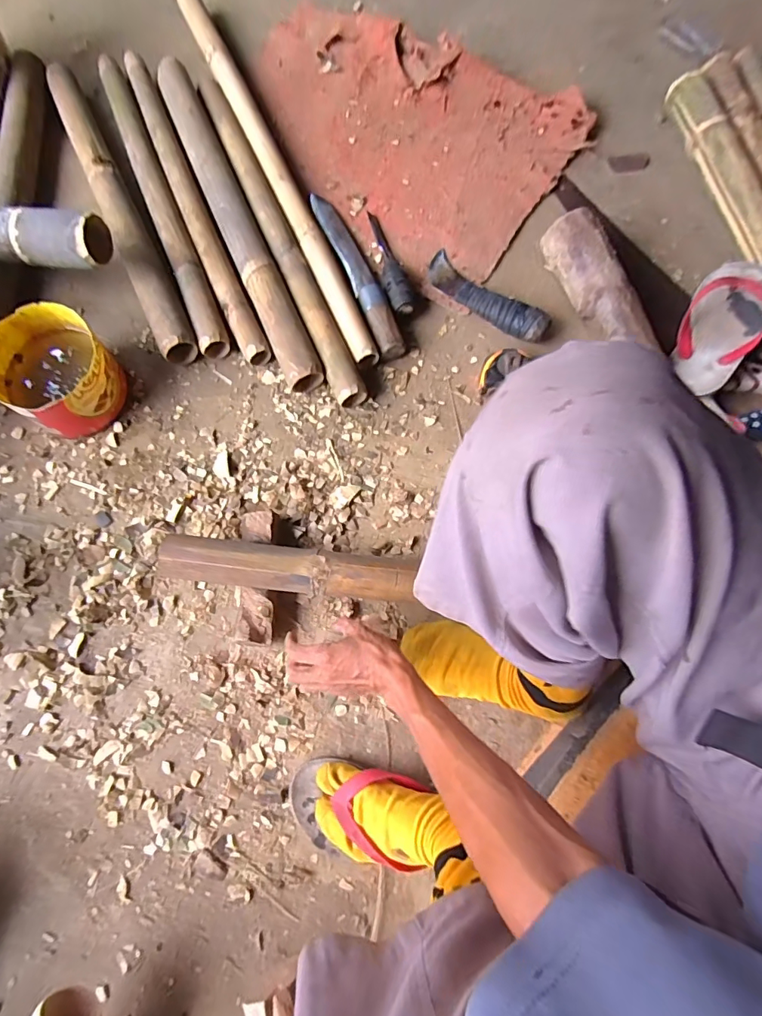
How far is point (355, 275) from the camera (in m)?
0.700
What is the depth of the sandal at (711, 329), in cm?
63.6
